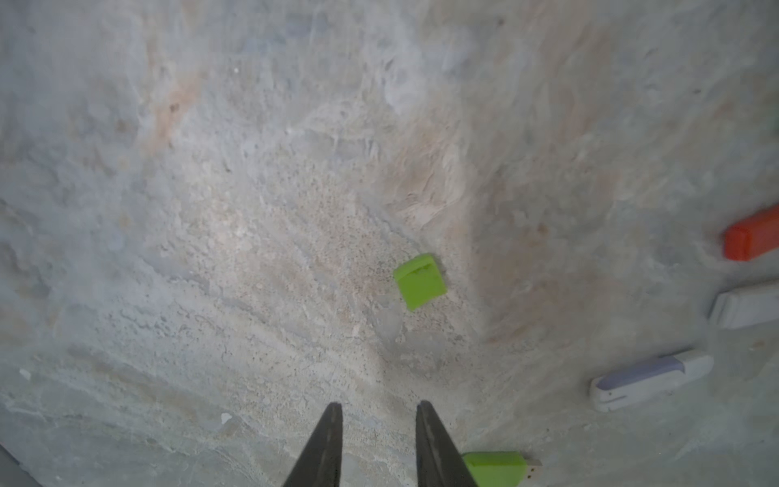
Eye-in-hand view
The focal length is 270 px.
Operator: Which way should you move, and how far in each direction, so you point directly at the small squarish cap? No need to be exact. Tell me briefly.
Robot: Slide 0.02 m to the right and 0.03 m up.
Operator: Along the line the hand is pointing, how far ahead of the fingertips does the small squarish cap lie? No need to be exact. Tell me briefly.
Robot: 0.04 m in the pointing direction.
